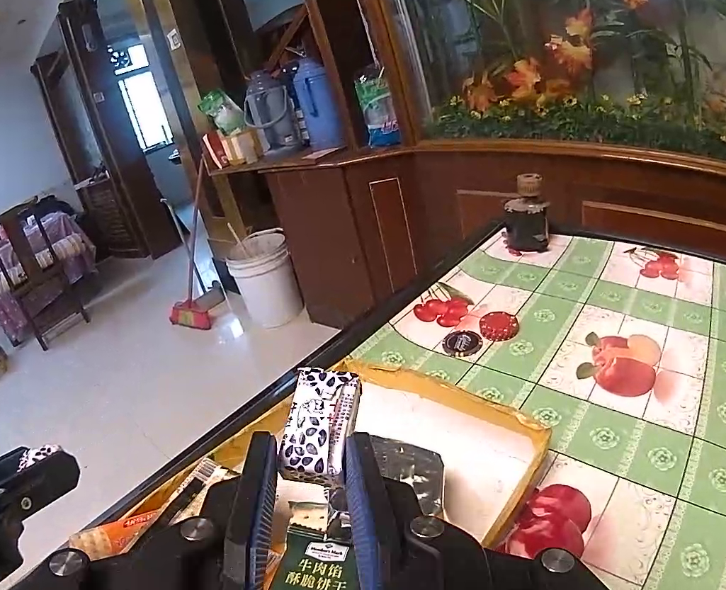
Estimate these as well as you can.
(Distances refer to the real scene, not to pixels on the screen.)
How far is the point at <329, 168> away from the point at <547, 8>? Answer: About 0.88 meters, straight-line.
How far is the point at <245, 485> away from the point at <249, 384>? Answer: About 1.65 meters, straight-line.
How far is the point at <30, 13> away from the point at <52, 227>? Answer: About 2.39 meters, straight-line.
